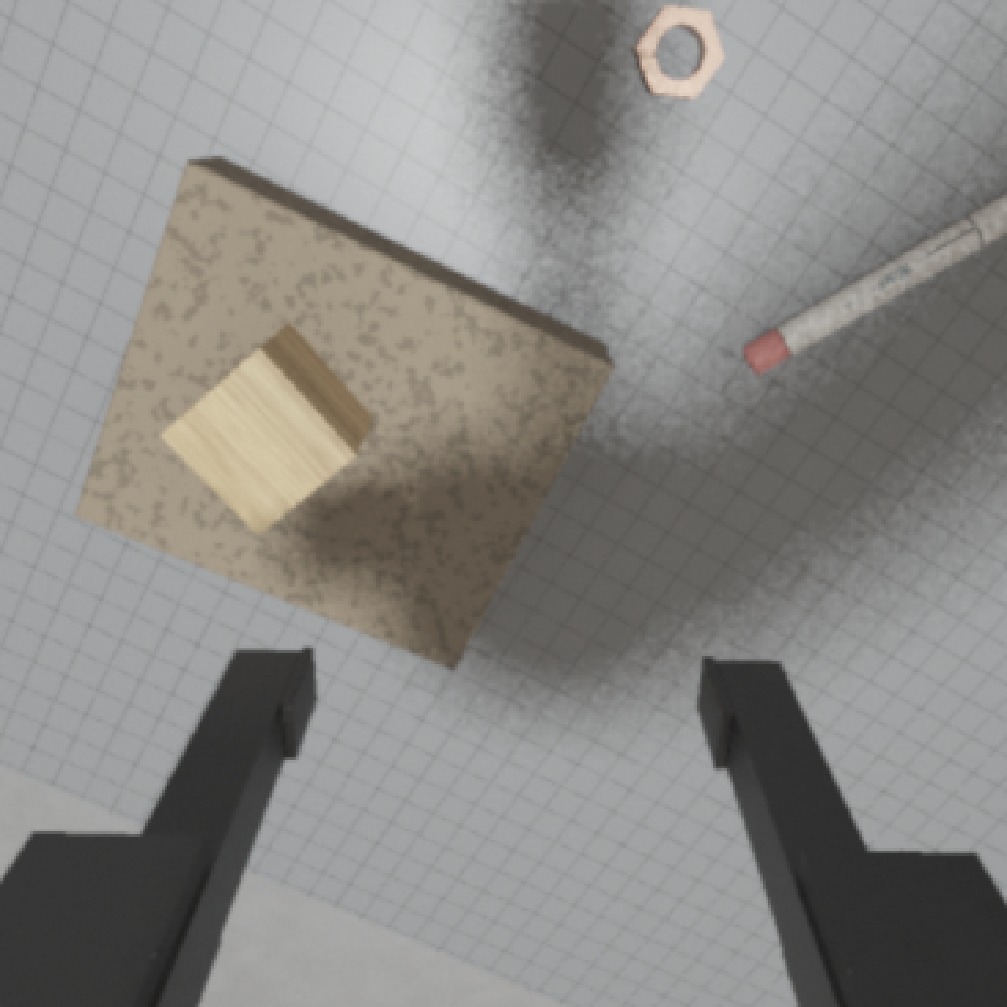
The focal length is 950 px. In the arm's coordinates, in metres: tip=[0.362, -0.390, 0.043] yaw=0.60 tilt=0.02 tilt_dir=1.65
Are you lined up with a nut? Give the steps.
Nut: pixel (703, 39)
Spot straight below the gripper: (507, 468)
Offset right in the picture ≈ 0.047 m
Offset up in the picture ≈ 0.107 m
Picture right, in the arm's axes = (cos(yaw), sin(yaw)) = (cos(0.60), sin(0.60)) = (0.825, 0.565)
Picture up, in the arm's axes = (-sin(yaw), cos(yaw)) = (-0.565, 0.825)
Move = offset right * picture right + offset up * picture up = 0.047 * (0.825, 0.565) + 0.107 * (-0.565, 0.825) = (-0.022, 0.115) m
New position = tip + move = (0.362, -0.390) + (-0.022, 0.115) = (0.340, -0.275) m
Length of the move = sqrt((-0.022)^2 + 0.115^2) = 0.117 m
Lined up (within 0.02 m)? 0.117 >= 0.02, so no
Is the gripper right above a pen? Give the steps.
Pen: pixel (926, 259)
Spot straight below the gripper: (507, 468)
Offset right in the picture ≈ 0.113 m
Offset up in the picture ≈ 0.056 m
Picture right, in the arm's axes = (cos(yaw), sin(yaw)) = (cos(0.60), sin(0.60)) = (0.825, 0.565)
Picture up, in the arm's axes = (-sin(yaw), cos(yaw)) = (-0.565, 0.825)
Move = offset right * picture right + offset up * picture up = 0.113 * (0.825, 0.565) + 0.056 * (-0.565, 0.825) = (0.062, 0.110) m
New position = tip + move = (0.362, -0.390) + (0.062, 0.110) = (0.424, -0.280) m
Length of the move = sqrt(0.062^2 + 0.110^2) = 0.126 m
Lined up (within 0.02 m)? 0.126 >= 0.02, so no
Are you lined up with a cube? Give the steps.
Cube: pixel (273, 429)
Spot straight below the gripper: (507, 468)
Offset right in the picture ≈ -0.055 m
Offset up in the picture ≈ 0.021 m
Picture right, in the arm's axes = (cos(yaw), sin(yaw)) = (cos(0.60), sin(0.60)) = (0.825, 0.565)
Picture up, in the arm's axes = (-sin(yaw), cos(yaw)) = (-0.565, 0.825)
Move = offset right * picture right + offset up * picture up = -0.055 * (0.825, 0.565) + 0.021 * (-0.565, 0.825) = (-0.057, -0.014) m
New position = tip + move = (0.362, -0.390) + (-0.057, -0.014) = (0.305, -0.404) m
Length of the move = sqrt((-0.057)^2 + (-0.014)^2) = 0.059 m
Lined up (within 0.02 m)? 0.059 >= 0.02, so no
